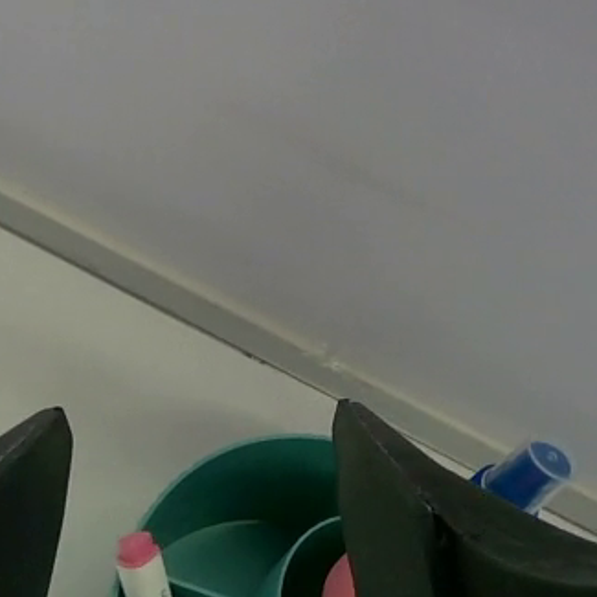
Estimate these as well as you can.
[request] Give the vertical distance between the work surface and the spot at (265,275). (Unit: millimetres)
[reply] Its height is 32 millimeters.
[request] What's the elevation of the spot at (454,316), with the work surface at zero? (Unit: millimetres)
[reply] Its height is 65 millimeters.
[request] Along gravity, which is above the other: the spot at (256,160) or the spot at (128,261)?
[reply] It's the spot at (256,160).
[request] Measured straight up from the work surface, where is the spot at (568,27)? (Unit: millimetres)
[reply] It's 219 millimeters up.
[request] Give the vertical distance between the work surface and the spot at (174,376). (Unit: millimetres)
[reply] It's 0 millimeters up.
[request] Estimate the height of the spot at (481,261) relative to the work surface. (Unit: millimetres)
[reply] It's 104 millimeters up.
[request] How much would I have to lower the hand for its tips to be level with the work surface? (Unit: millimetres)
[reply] I'd estimate 185 millimeters.
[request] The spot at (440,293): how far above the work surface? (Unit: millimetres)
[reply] It's 75 millimeters up.
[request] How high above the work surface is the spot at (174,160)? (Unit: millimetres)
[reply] Its height is 79 millimeters.
